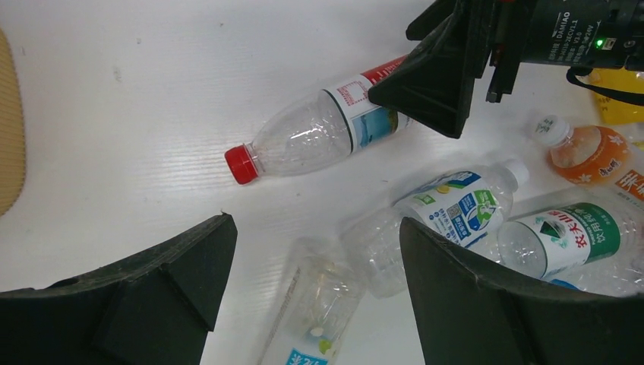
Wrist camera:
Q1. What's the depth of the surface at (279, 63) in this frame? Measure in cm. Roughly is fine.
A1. 32

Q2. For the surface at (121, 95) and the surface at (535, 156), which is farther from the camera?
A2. surface at (535, 156)

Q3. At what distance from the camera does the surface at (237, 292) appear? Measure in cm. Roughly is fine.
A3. 31

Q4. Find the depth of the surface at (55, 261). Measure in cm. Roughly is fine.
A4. 28

